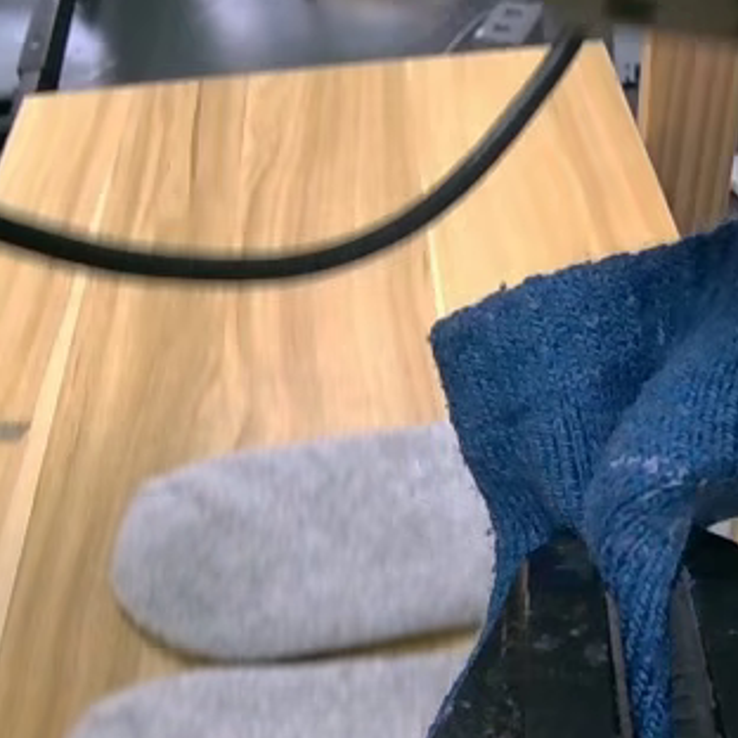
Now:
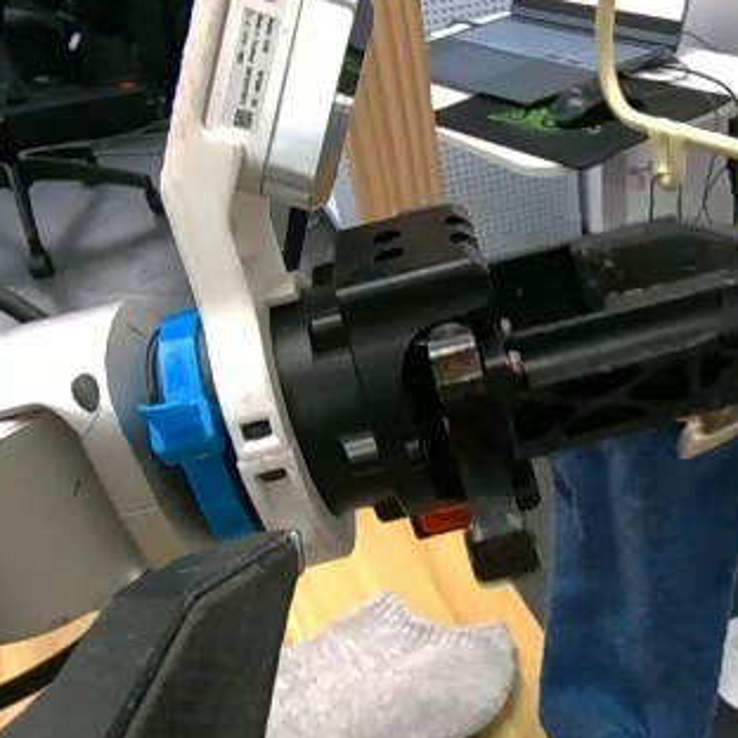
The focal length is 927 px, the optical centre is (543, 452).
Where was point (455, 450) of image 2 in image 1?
moved
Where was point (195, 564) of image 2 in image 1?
on the gripper
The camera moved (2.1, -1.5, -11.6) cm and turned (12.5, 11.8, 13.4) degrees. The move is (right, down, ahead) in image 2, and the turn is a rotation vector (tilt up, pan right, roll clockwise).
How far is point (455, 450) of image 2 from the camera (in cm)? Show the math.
Same point in image 1: it moved, so can't triangulate
Estimated depth: about 17.1 cm
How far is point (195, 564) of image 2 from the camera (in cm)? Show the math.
Same point in image 1: it moves with the camera, so can't triangulate
Estimated depth: about 8.9 cm
